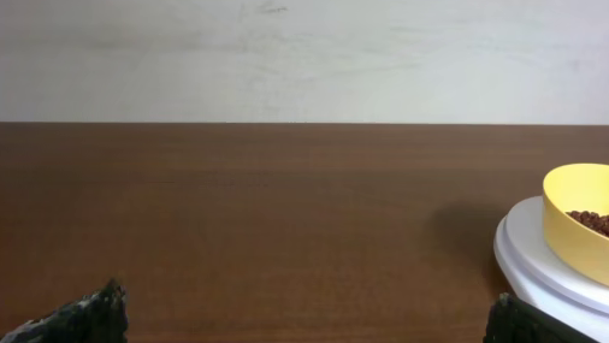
How far does point [358, 0] sit from point [427, 301]? Measure in centimeters.
Answer:
40.9
Work out which of point [592, 169] and point [158, 107] is closer to the camera.
Answer:
point [592, 169]
Report the depth value at point [146, 11]. Measure in centimeters.
Answer:
54.7
What's the camera depth reading for point [358, 0]? Measure in centimeters.
Answer:
53.7
